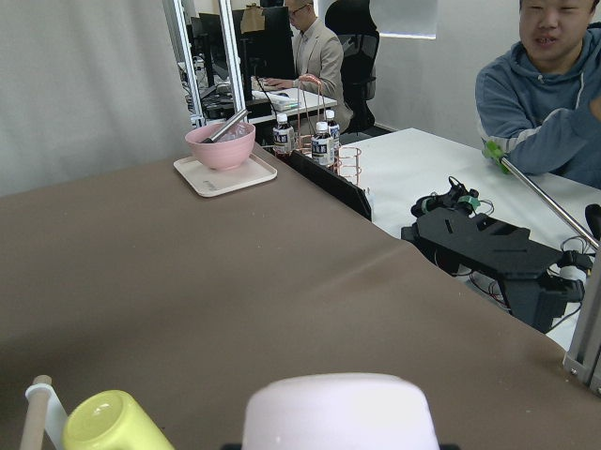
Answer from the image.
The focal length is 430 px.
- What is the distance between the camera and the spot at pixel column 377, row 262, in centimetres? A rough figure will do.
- around 77 cm
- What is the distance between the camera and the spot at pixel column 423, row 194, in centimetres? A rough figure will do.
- around 122 cm
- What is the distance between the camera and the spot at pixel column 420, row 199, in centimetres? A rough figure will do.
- around 109 cm
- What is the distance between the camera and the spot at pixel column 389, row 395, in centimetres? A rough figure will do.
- around 12 cm
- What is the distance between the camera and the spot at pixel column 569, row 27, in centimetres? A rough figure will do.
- around 107 cm
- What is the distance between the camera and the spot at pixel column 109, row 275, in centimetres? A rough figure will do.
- around 82 cm
